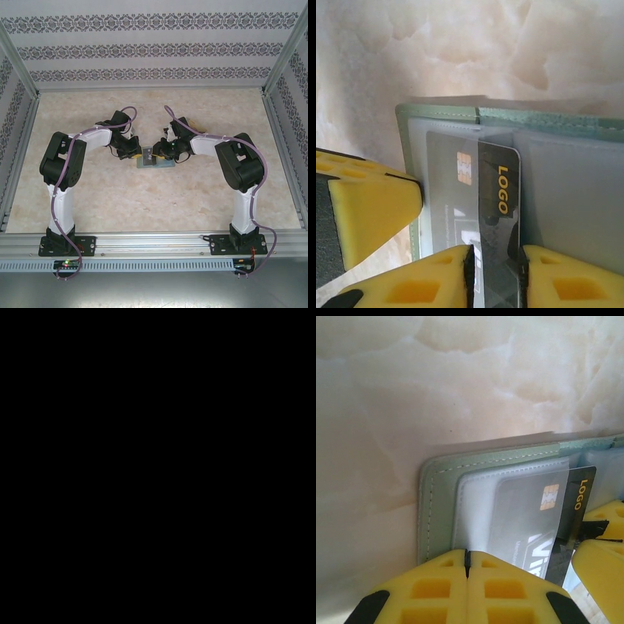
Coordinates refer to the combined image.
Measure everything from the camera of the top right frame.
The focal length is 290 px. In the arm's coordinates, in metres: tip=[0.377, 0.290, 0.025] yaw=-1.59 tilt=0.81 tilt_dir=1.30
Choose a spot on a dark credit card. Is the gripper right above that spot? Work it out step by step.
Dark credit card: pixel (501, 183)
Spot straight below the gripper: (506, 253)
Gap right in the picture: about -0.004 m
Gap up in the picture: about 0.023 m
Picture right, in the arm's axes = (cos(yaw), sin(yaw)) = (cos(-1.59), sin(-1.59)) = (-0.019, -1.000)
Picture up, in the arm's axes = (-sin(yaw), cos(yaw)) = (1.000, -0.019)
Move = gap right * picture right + gap up * picture up = -0.004 * (-0.019, -1.000) + 0.023 * (1.000, -0.019) = (0.023, 0.004) m
Target = tip + move = (0.377, 0.290) + (0.023, 0.004) = (0.400, 0.294) m
Distance to move = sqrt(0.023^2 + 0.004^2) = 0.023 m
Lined up (within 0.02 m)? 0.023 >= 0.02, so no
